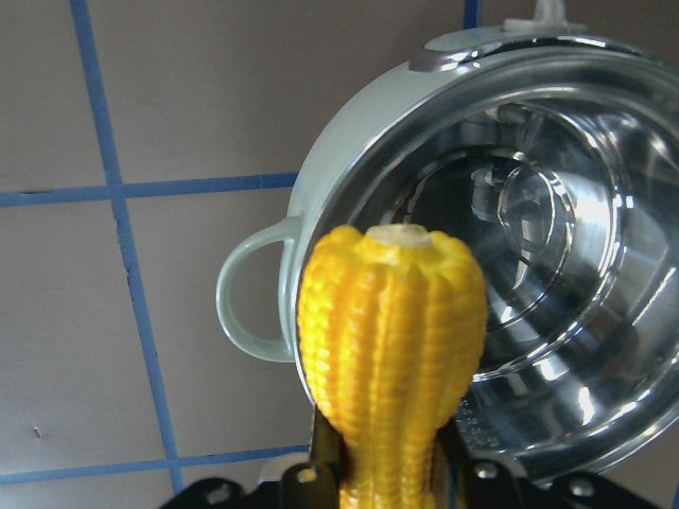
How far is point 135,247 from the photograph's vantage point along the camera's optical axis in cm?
34.5

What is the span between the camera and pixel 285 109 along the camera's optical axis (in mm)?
319

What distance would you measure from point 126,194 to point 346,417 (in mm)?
265

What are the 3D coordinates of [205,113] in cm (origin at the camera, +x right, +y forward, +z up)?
(-9.0, 31.7, 9.0)

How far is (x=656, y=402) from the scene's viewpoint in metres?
0.261

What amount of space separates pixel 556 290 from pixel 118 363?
32.3 cm

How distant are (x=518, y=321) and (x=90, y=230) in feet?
0.975

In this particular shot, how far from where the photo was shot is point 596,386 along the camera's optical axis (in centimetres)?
28.2

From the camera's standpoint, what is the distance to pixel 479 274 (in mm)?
128

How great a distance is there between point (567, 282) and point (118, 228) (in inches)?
11.89

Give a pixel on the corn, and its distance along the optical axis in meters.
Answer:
[390,350], 0.117 meters

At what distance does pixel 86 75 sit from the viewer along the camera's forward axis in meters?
0.304

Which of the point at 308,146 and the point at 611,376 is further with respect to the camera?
the point at 308,146

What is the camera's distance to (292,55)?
308 mm

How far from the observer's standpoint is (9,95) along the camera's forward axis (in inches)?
11.97

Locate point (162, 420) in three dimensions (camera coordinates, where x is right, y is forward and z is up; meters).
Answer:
(-0.148, 0.399, -0.136)

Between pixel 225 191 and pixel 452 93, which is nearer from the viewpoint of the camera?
pixel 452 93

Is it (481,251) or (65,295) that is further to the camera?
(65,295)
